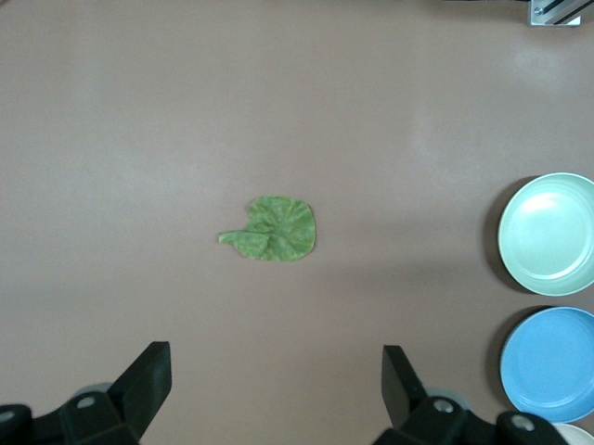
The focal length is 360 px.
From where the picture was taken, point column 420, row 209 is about 58 cm away.
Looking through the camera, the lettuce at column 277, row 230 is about 56 cm away.
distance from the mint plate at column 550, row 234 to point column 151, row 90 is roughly 68 cm
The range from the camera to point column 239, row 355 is 57 cm.
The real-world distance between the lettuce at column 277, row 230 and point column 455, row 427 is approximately 48 cm.
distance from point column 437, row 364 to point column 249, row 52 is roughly 59 cm
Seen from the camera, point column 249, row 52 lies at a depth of 55 cm.
